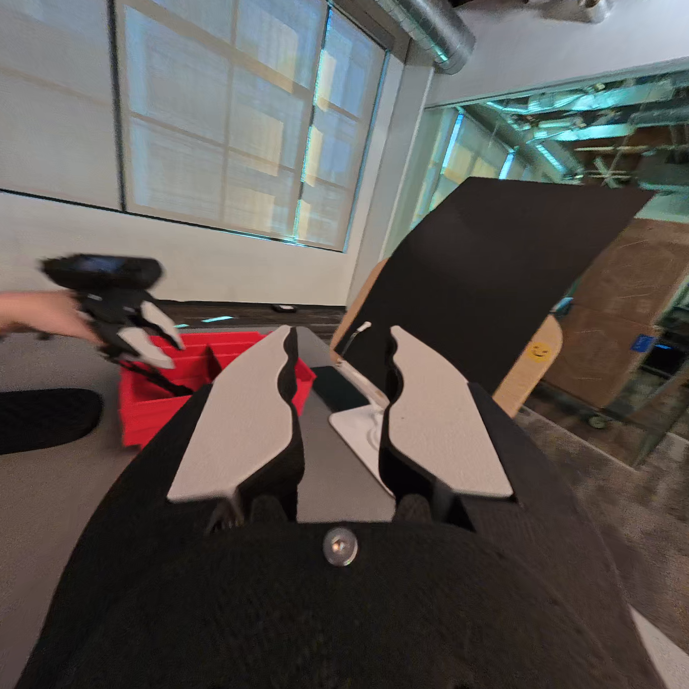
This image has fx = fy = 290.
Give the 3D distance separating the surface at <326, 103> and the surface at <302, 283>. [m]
Around 1.81 m.
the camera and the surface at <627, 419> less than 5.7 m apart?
Yes.
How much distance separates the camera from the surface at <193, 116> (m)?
Around 2.36 m.
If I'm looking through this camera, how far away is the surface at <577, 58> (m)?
Around 2.07 m.
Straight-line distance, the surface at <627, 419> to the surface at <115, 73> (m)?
Around 4.94 m.
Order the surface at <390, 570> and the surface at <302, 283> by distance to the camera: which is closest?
The surface at <390, 570>.
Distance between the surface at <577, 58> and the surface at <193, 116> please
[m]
Around 2.92 m.
